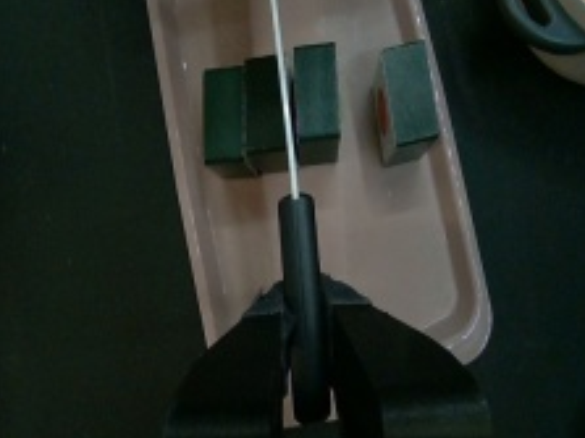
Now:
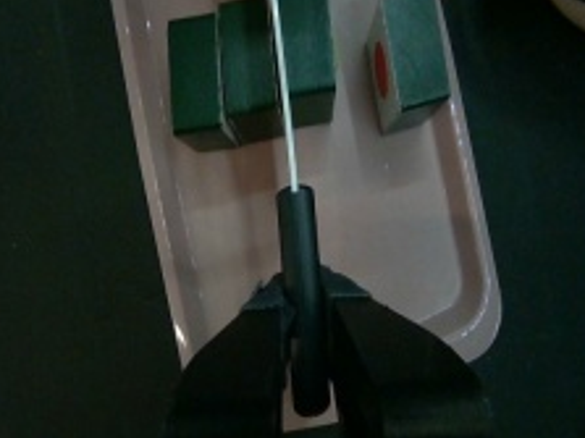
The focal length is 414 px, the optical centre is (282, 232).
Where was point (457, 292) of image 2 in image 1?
[452, 304]
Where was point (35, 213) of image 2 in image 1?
[87, 233]
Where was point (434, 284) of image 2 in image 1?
[431, 297]
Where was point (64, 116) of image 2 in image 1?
[113, 151]
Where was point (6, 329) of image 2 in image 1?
[60, 331]
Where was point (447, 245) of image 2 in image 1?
[443, 262]
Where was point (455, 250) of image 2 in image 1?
[450, 267]
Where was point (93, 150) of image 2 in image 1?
[137, 180]
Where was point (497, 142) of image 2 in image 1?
[486, 173]
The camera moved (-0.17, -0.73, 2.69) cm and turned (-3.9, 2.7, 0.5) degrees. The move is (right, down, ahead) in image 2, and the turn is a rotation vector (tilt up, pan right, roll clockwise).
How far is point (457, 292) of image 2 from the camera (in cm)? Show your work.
Match in image 1: (452, 304)
Lens distortion: small, but non-square pixels can throw off triangulation
Depth ≈ 17.0 cm
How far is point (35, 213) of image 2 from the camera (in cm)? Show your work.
Match in image 1: (87, 233)
Lens distortion: small
Corrected for the turn = (87, 233) rotated by (3.9, -2.7, -0.5) degrees = (62, 206)
Disparity in x = 62 - 35 = 27 px
Pixels from centre = 62 - 282 = -220 px
Depth = (focal length × move right - pixels from centre × move ahead) / disparity = (414 × (-0.17) - (-220) × 2.69) / 27 = (-70.38 - (-591.8)) / 27 = 521.42 / 27 = 19.3 cm
